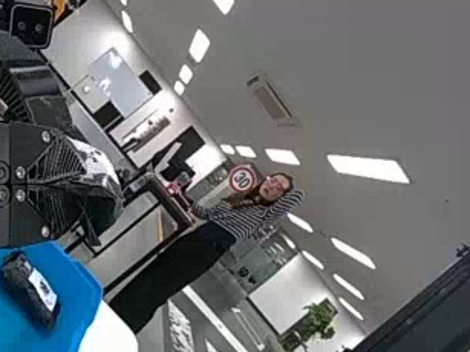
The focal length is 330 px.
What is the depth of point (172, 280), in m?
1.987
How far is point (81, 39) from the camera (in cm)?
563.8
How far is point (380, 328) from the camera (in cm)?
156.7
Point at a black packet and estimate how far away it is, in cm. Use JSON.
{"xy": [28, 286], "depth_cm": 50.4}
